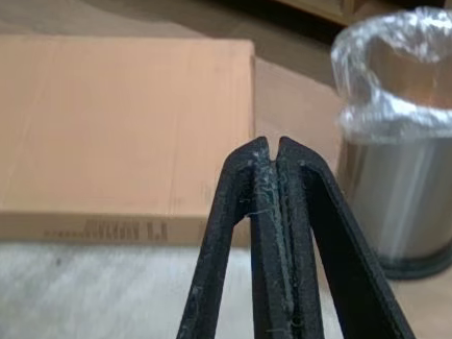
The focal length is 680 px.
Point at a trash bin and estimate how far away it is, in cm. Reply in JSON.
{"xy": [422, 158], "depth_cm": 84.2}
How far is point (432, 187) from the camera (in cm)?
88.3
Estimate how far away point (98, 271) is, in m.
1.017
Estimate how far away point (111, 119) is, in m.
1.146
